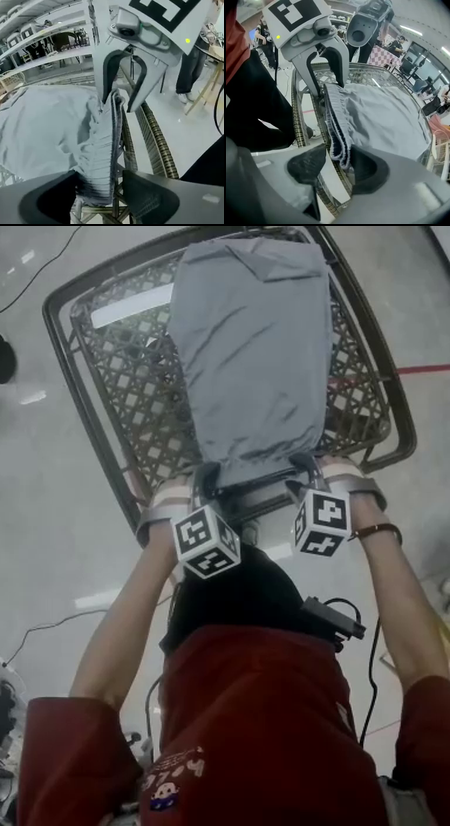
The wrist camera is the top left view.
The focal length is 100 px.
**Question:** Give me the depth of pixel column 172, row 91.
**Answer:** 1.514 meters

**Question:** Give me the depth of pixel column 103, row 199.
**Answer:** 0.074 meters

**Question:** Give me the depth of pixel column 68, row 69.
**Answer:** 1.853 meters

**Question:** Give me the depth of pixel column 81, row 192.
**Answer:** 0.075 meters

